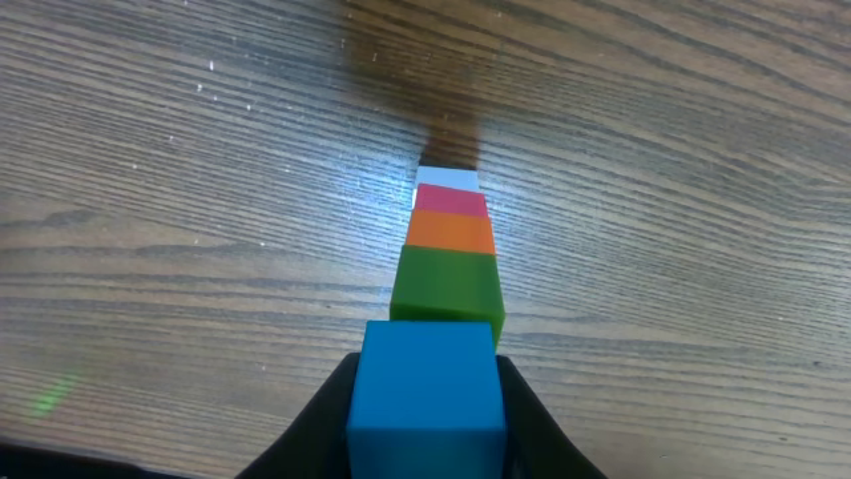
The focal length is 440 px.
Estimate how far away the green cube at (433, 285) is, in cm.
10.5
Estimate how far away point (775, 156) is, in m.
0.179
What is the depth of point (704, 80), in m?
0.167
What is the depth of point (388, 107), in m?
0.177
